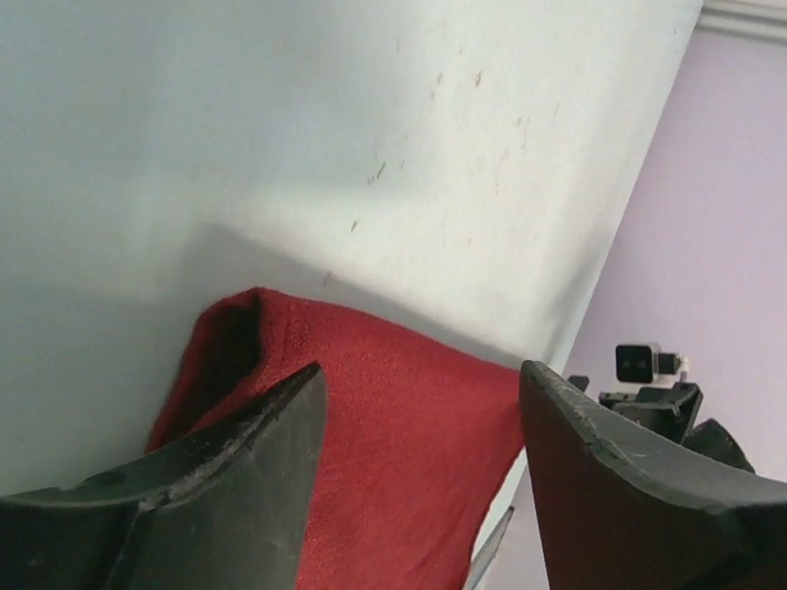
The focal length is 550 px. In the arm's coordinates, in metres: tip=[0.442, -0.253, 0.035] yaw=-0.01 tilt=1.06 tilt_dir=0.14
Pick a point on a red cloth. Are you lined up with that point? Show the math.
Red cloth: at (385, 432)
Going straight down, the gripper lands at: (352, 345)
Gap right in the image ≈ 0.014 m
Gap up in the image ≈ -0.063 m
Image right, in the arm's axes = (cos(yaw), sin(yaw)) = (cos(-0.01), sin(-0.01)) = (1.000, -0.010)
Image up, in the arm's axes = (-sin(yaw), cos(yaw)) = (0.010, 1.000)
Move = gap right × image right + gap up × image up = 0.014 × (1.000, -0.010) + (-0.063) × (0.010, 1.000) = (0.013, -0.063) m
Goal = tip + move = (0.442, -0.253) + (0.013, -0.063) = (0.455, -0.316) m
Distance to move = √(0.013² + (-0.063)²) = 0.064 m
Lined up (within 0.02 m)? 0.064 ≥ 0.02, so no
